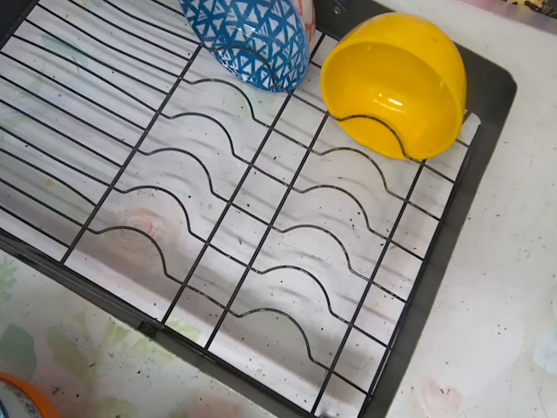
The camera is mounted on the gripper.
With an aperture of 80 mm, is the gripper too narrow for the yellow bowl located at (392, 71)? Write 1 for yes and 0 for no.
1

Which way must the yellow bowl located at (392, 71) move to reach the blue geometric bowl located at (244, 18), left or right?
left

